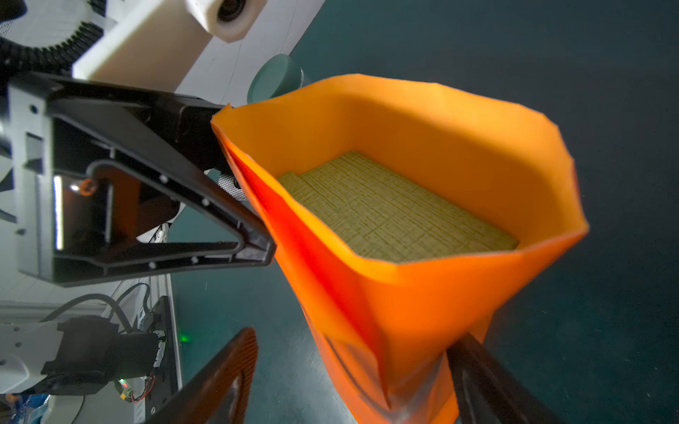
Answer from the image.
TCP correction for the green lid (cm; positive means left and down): 7, -10
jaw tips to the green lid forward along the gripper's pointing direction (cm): 27
